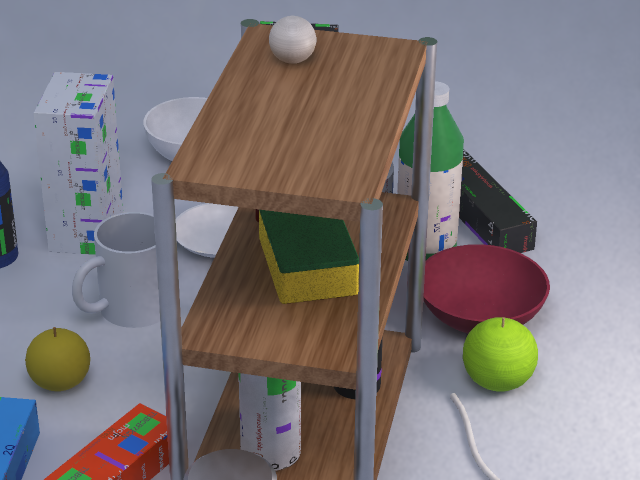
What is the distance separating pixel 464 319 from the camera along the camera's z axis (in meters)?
1.525

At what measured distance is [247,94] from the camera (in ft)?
4.222

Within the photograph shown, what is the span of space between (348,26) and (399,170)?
54.7 centimetres

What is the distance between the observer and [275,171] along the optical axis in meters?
1.188

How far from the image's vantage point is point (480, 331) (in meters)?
1.478

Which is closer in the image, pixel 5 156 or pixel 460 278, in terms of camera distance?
pixel 460 278

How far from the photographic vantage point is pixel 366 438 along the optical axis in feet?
4.159

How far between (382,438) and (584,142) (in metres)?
0.611

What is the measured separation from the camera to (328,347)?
1.269 meters

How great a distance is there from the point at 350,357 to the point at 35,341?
0.363 m

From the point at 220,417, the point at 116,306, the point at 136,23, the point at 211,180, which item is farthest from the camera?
the point at 136,23

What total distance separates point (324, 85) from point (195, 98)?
23.46 inches

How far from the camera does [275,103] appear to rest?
127.5cm

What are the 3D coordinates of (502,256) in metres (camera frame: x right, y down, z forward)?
(0.188, 0.017, 1.626)

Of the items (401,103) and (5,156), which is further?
(5,156)

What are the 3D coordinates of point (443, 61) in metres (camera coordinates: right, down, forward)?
(0.161, -0.232, 2.055)

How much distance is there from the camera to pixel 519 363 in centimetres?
146.2
